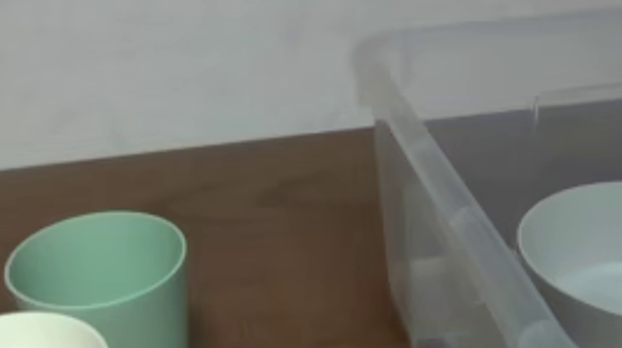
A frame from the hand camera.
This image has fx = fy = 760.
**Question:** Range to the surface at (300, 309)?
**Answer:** 40.8cm

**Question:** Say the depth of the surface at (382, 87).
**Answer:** 31.8cm

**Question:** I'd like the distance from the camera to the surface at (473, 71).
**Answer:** 38.3cm

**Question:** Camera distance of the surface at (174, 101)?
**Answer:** 58.4cm

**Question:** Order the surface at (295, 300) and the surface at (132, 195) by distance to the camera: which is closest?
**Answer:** the surface at (295, 300)

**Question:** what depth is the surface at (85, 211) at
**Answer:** 52.0cm

